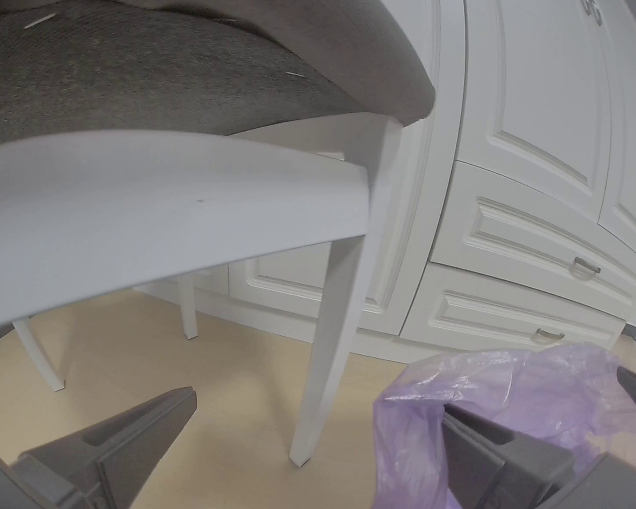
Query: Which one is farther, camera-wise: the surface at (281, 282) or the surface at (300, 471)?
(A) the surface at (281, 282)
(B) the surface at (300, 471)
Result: (A)
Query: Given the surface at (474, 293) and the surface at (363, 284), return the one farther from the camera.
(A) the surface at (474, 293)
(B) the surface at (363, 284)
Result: (A)
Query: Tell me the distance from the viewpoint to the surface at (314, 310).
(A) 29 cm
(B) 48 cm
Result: (B)
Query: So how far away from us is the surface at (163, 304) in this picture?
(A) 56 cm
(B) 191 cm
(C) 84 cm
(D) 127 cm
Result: (A)
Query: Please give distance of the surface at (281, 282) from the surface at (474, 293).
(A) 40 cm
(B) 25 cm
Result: (A)
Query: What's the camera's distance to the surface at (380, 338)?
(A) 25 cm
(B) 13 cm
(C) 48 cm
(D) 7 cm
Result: (C)
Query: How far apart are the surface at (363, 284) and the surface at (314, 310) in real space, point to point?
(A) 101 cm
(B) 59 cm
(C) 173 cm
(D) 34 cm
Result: (D)
